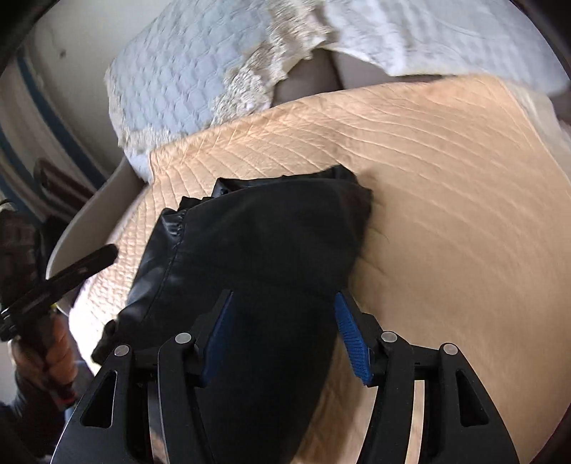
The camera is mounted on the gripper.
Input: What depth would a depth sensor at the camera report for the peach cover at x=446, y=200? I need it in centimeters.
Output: 17.3 centimeters, roughly.
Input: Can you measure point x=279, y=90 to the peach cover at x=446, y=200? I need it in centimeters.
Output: They're about 37.1 centimeters apart.
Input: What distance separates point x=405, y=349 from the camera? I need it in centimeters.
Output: Somewhere near 6.6 centimeters.
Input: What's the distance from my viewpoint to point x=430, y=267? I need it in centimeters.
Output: Roughly 14.8 centimeters.
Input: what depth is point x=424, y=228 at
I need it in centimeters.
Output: Depth: 17.0 centimeters.
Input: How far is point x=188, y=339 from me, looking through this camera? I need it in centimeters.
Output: About 7.4 centimeters from the camera.
